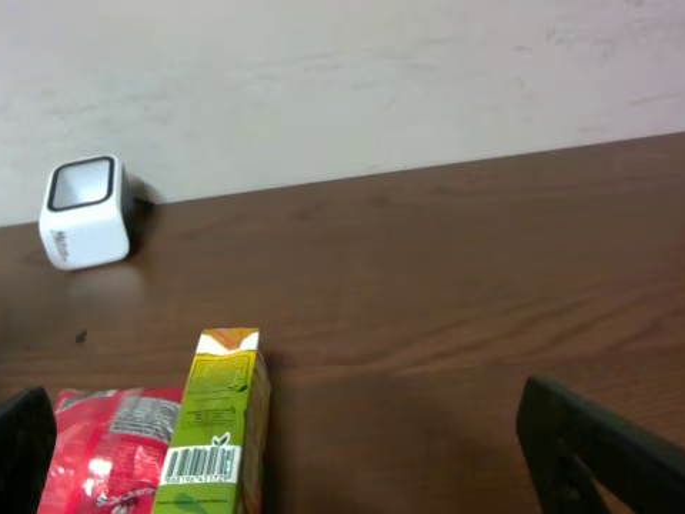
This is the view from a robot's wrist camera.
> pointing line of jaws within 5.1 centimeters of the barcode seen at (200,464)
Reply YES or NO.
NO.
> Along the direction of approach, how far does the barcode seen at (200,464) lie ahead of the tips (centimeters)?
About 8.3 centimeters.
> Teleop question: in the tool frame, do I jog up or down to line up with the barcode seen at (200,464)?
Down.
